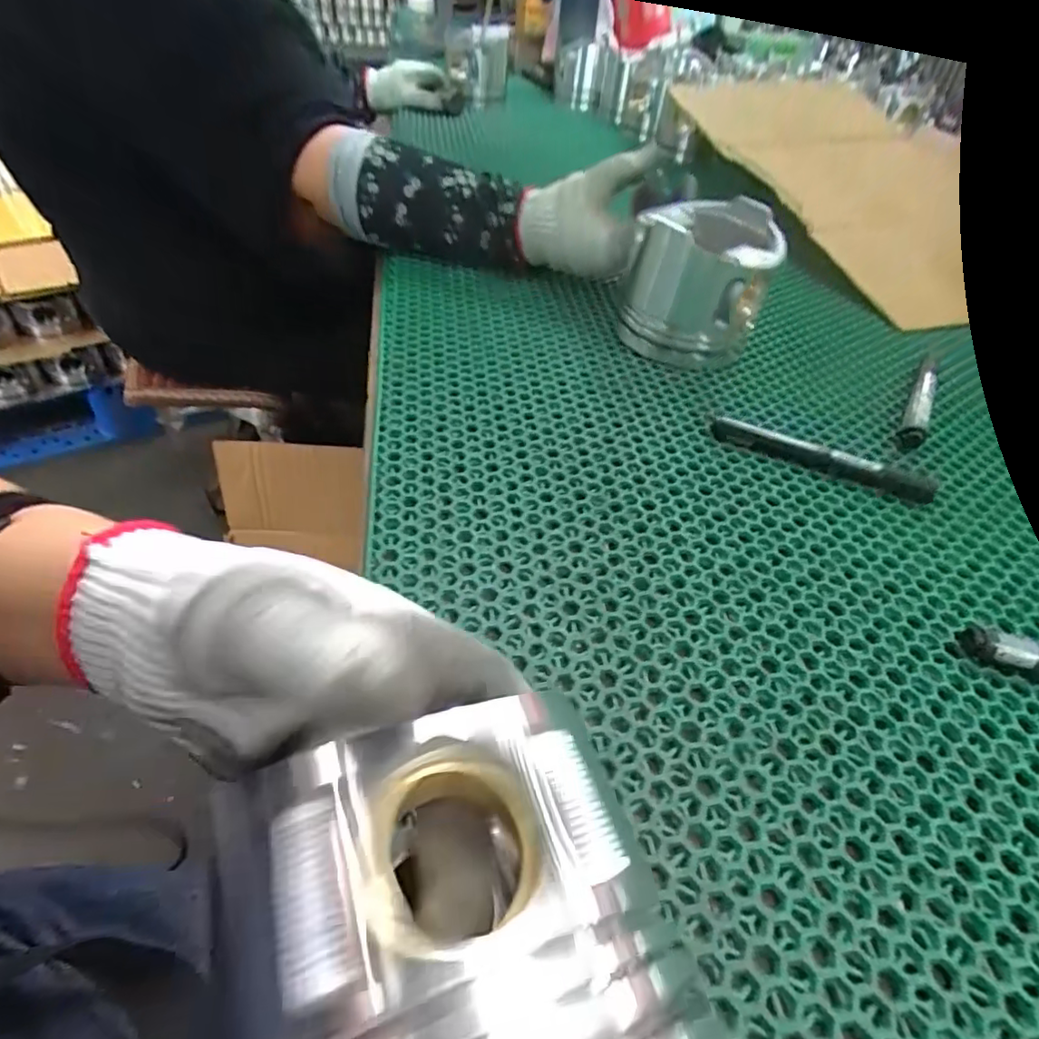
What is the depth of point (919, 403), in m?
0.439
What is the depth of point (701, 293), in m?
0.423
